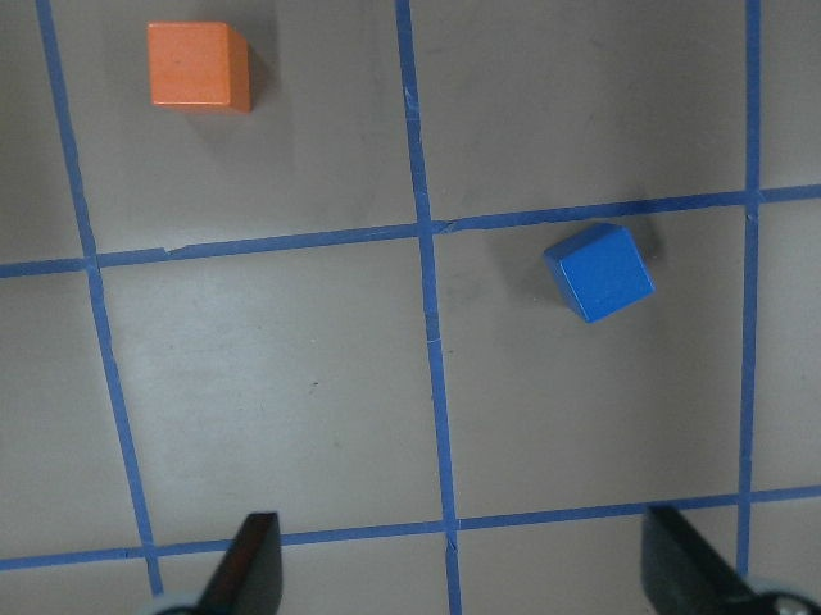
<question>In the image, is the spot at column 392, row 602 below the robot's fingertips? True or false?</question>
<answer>True.</answer>
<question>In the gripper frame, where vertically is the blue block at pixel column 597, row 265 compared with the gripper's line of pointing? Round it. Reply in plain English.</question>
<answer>The gripper's vertical error to the blue block at pixel column 597, row 265, expressed in its own frame, is 0.06 m up.</answer>
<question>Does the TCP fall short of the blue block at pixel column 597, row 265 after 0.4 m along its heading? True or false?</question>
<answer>False.</answer>
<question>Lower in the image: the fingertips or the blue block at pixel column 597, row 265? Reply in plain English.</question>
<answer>The fingertips are lower in the image.</answer>
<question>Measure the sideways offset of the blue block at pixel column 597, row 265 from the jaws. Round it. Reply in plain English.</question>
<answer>Relative to the jaws, the side-to-side position of the blue block at pixel column 597, row 265 is 0.11 m right.</answer>
